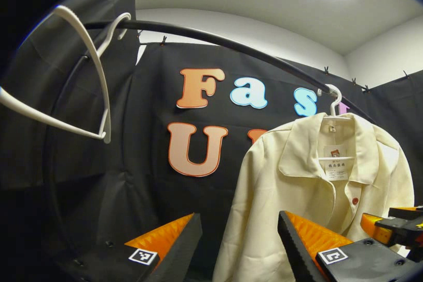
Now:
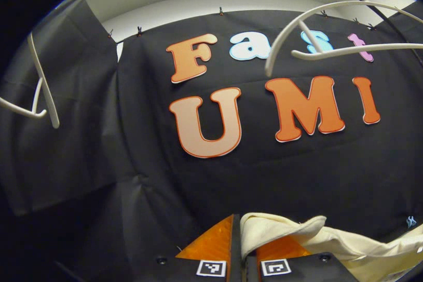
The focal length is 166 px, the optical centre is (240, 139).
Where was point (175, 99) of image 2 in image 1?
[175, 121]
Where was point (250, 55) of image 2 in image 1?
[245, 102]
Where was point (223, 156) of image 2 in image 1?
[199, 177]
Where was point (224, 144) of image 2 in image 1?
[203, 169]
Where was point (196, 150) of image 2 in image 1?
[179, 167]
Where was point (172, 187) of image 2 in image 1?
[149, 190]
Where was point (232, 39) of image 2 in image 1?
[236, 81]
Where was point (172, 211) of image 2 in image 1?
[143, 209]
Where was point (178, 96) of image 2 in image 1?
[178, 119]
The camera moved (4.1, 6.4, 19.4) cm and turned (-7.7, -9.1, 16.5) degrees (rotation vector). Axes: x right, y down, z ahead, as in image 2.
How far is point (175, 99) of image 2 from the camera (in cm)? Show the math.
Same point in image 1: (175, 121)
Lens distortion: too large to triangulate
Depth by eye ≈ 71.2 cm
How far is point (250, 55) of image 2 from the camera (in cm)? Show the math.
Same point in image 1: (245, 102)
Lens distortion: too large to triangulate
Depth by eye ≈ 71.0 cm
